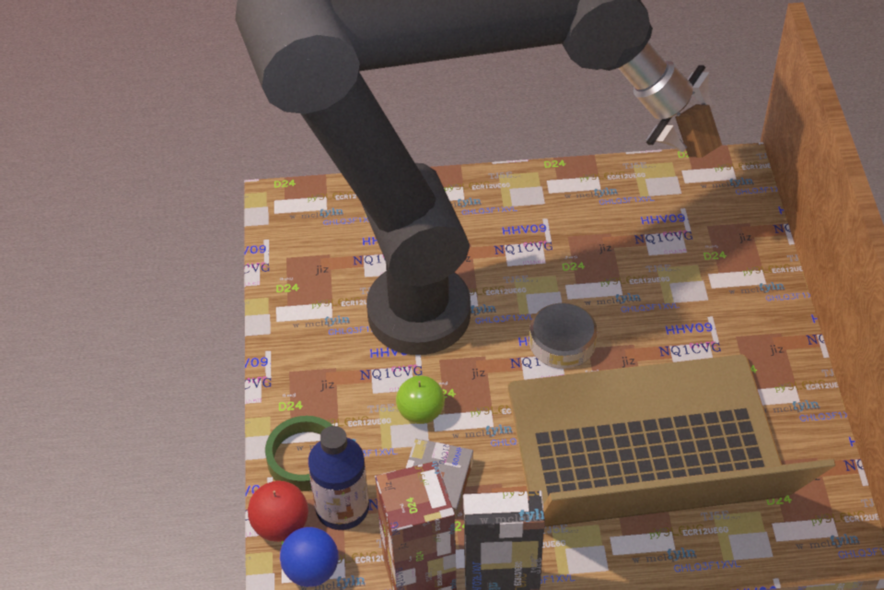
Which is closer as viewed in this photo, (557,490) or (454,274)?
(557,490)

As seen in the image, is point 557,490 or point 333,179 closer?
point 557,490

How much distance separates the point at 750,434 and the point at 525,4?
58.8 cm

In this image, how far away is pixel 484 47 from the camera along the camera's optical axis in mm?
1677

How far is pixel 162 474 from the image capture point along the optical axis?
261.5 centimetres

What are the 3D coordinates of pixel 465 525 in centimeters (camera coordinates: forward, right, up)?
(159.6, 2.5, -24.2)

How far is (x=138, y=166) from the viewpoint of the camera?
10.113ft

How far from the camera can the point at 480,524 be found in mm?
1589

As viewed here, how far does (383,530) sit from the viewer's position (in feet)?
5.493

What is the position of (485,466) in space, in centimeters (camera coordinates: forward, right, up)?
(183.8, 5.3, -20.7)

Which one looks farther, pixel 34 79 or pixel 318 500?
pixel 34 79

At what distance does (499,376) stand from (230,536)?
0.803 metres

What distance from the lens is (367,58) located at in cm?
158.9

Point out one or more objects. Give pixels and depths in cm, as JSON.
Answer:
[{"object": "box", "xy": [504, 540], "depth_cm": 161.6}, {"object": "bottle", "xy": [338, 479], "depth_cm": 170.5}]

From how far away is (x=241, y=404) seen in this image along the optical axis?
8.877 feet

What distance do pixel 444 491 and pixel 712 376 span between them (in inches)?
17.95

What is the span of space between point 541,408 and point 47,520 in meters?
1.070

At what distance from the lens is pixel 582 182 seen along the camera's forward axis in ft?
7.000
